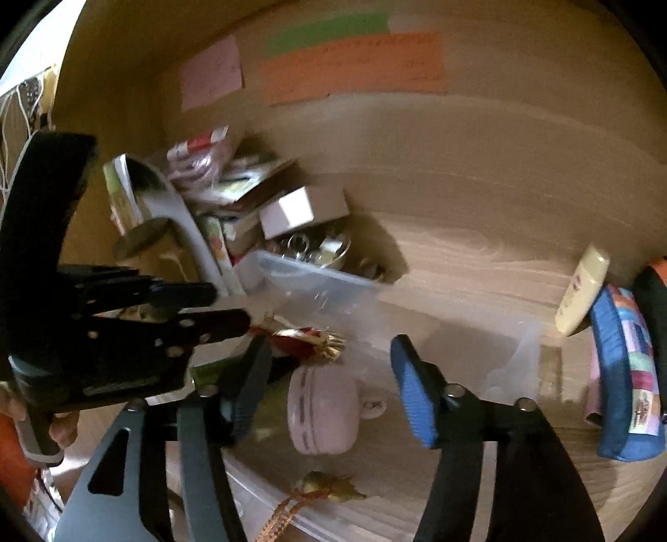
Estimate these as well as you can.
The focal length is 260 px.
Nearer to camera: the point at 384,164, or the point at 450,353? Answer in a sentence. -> Looking at the point at 384,164 and the point at 450,353, what sits nearer the lens is the point at 450,353.
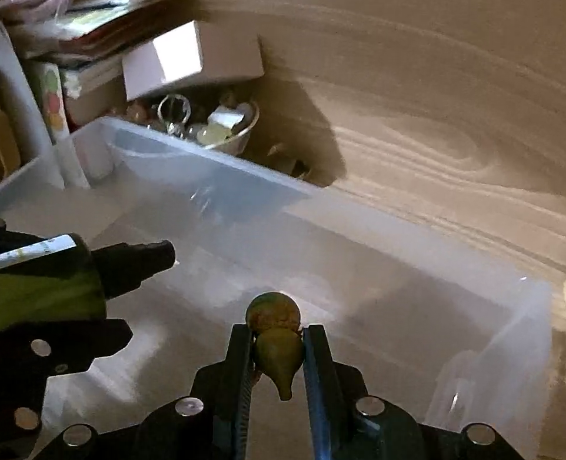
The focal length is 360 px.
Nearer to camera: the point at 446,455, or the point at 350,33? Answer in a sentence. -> Looking at the point at 446,455 and the point at 350,33, what sits nearer the lens is the point at 446,455.
